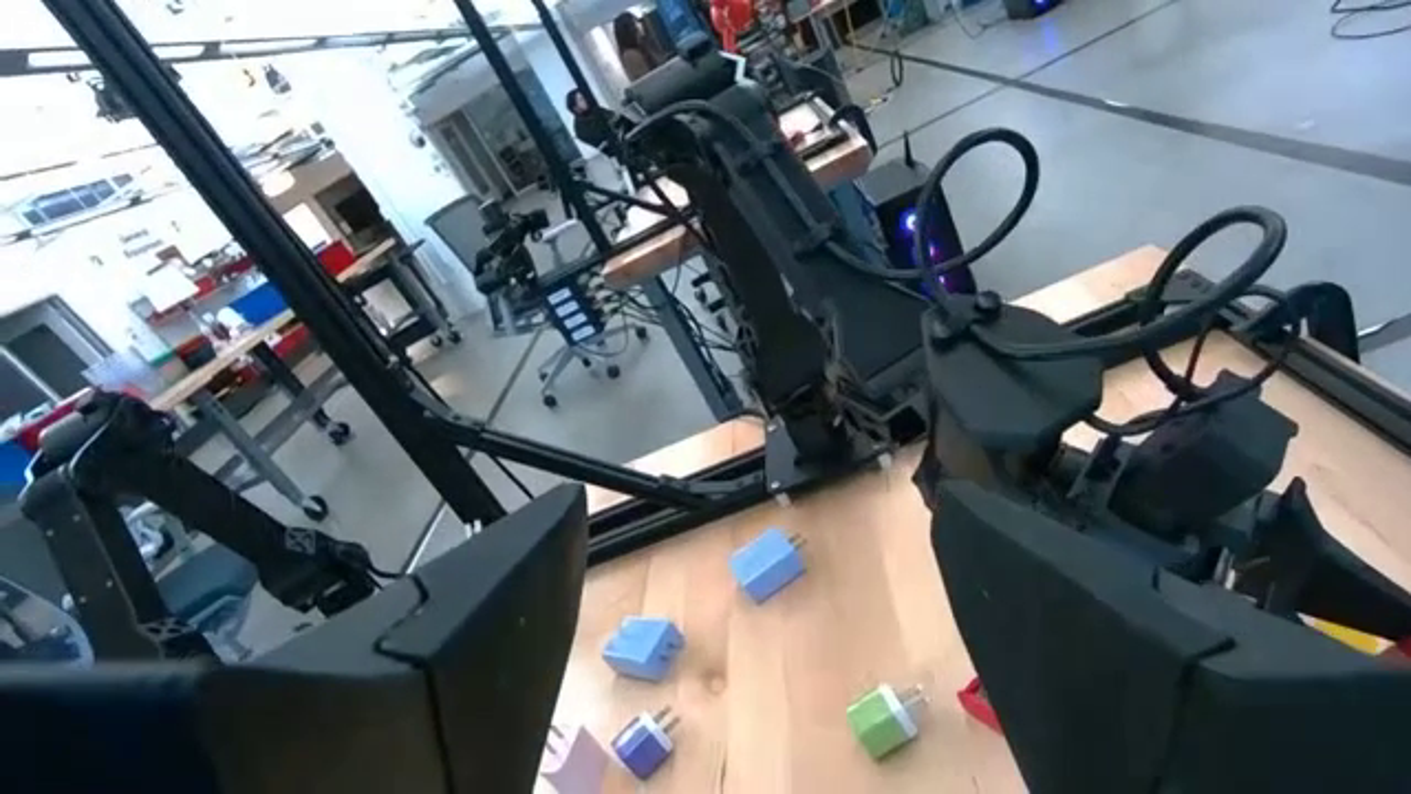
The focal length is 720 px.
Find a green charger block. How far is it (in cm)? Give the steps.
Location: (878, 715)
Edge pixels: (874, 692), (905, 742)
Apparent size = √((905 - 874)² + (742 - 692)²) = 59 px
Real size ≈ 3.5 cm
Distance = focal length × real size / apparent size = 720 × 3.5 / 59 = 42.7 cm
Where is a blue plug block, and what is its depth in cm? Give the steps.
Location: (766, 563)
Edge pixels: (739, 583), (798, 542)
Apparent size = √((798 - 739)² + (583 - 542)²) = 72 px
Real size ≈ 6.2 cm
Distance = focal length × real size / apparent size = 720 × 6.2 / 72 = 62.0 cm
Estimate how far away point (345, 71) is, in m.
4.95
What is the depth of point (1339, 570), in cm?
30.3
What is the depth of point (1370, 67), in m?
2.59
